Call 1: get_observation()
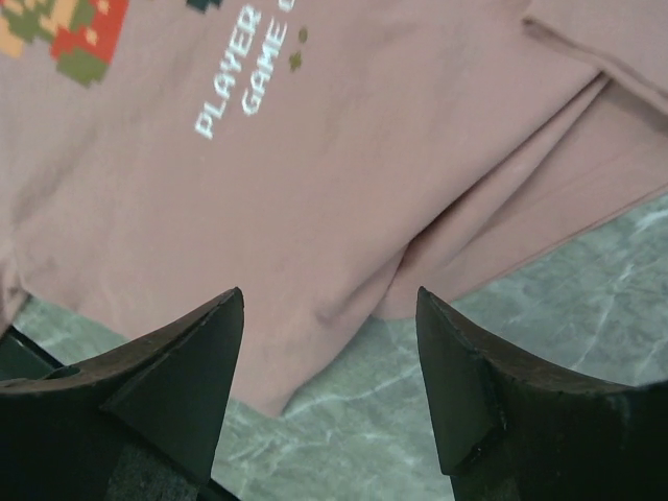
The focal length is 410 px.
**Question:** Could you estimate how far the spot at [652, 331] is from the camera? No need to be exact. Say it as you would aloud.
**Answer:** Twenty-three centimetres

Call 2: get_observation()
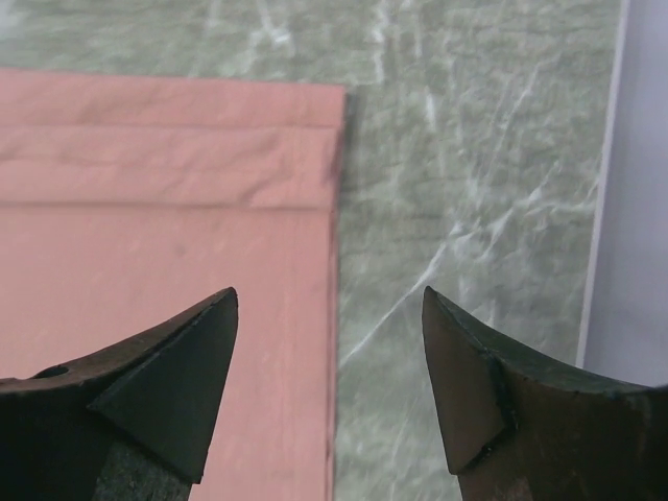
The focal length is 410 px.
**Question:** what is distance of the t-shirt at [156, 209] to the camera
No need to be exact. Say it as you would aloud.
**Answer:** Twenty-four centimetres

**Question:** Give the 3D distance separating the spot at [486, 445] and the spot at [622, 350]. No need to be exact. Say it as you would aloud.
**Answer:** Twenty-two centimetres

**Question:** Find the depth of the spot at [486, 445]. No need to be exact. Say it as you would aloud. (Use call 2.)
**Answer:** Eight centimetres

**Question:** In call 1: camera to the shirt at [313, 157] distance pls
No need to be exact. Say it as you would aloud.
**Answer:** Twenty-five centimetres

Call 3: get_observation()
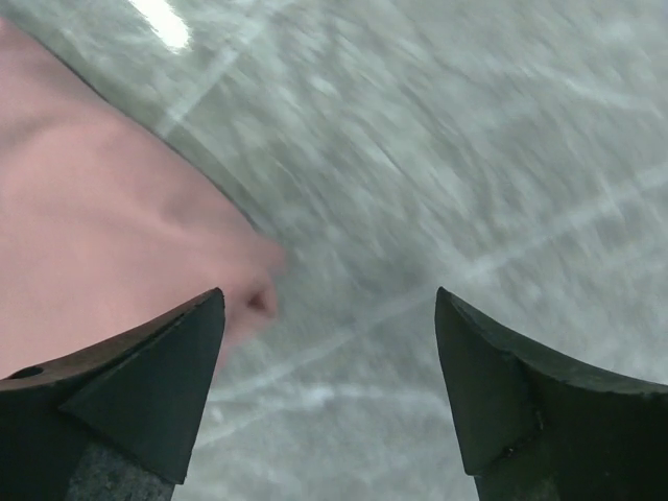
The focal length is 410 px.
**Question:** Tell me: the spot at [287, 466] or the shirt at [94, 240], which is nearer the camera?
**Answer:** The shirt at [94, 240]

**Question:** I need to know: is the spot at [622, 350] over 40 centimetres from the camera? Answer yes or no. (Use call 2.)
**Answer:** No

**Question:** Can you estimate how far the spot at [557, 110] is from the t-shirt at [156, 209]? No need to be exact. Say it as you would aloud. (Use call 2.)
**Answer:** Twenty-five centimetres

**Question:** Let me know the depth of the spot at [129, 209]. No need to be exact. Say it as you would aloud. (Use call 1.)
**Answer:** Twenty-eight centimetres

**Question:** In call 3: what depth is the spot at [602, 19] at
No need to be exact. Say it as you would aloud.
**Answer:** Twenty centimetres

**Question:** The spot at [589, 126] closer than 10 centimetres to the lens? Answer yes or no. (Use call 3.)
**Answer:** No

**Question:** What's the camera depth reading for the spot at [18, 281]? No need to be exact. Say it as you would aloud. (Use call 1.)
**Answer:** Thirty-one centimetres

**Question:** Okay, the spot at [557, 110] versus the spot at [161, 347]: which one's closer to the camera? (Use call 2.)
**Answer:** The spot at [161, 347]

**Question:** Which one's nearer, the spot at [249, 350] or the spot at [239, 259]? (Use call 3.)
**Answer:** The spot at [239, 259]

